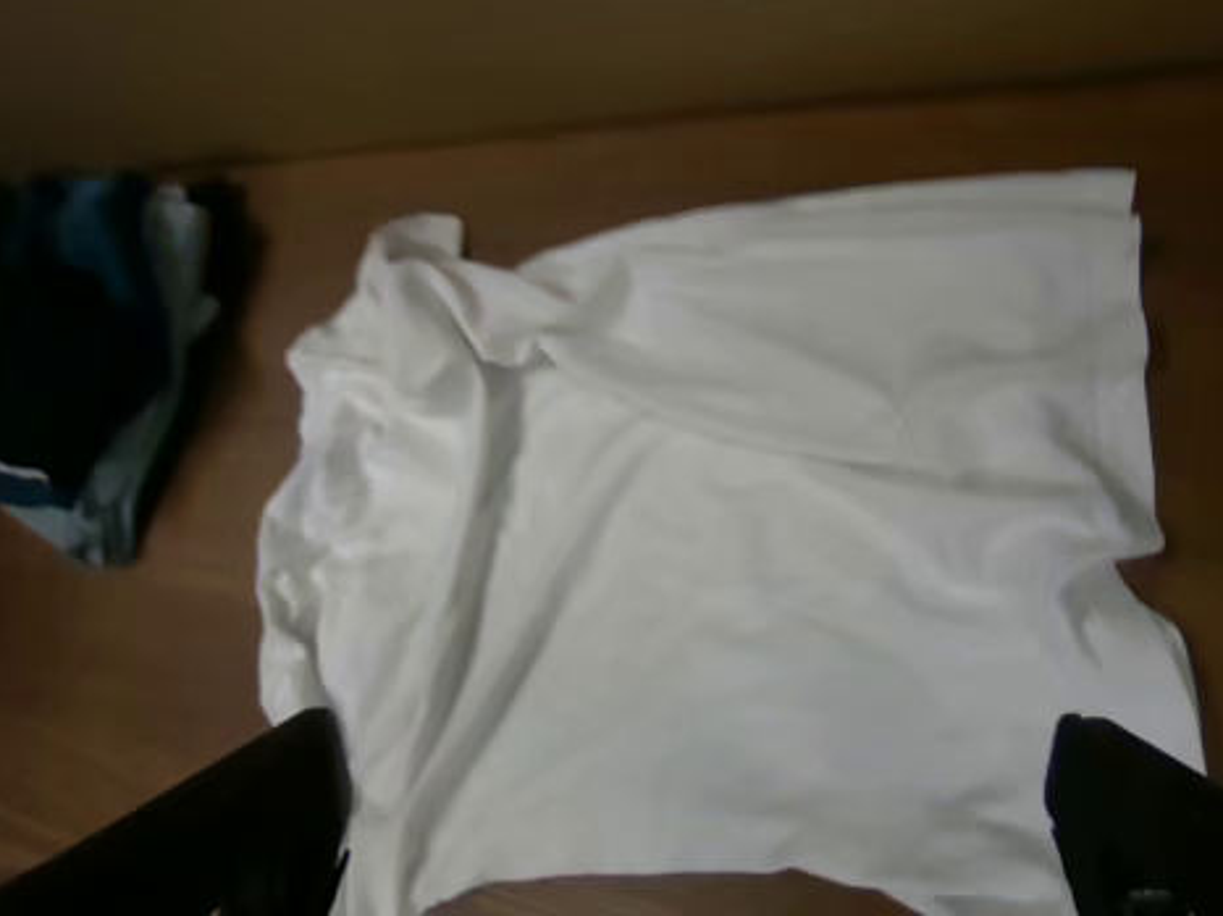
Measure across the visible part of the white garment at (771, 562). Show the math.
Physical size: about 57.8 cm
Opposite edges: (262, 597), (1157, 536)
Size in pixels = sqrt((1157 - 262)^2 + (597 - 536)^2) = 897 px
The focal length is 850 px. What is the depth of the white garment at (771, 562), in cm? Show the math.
Distance = focal length * physical size / size in pixels = 850 * 57.8 / 897 = 54.8 cm
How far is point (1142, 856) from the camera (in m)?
0.075
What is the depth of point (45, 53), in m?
0.634
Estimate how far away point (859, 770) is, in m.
0.461
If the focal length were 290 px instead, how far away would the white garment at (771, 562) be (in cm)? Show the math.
Distance = focal length * physical size / size in pixels = 290 * 57.8 / 897 = 18.7 cm
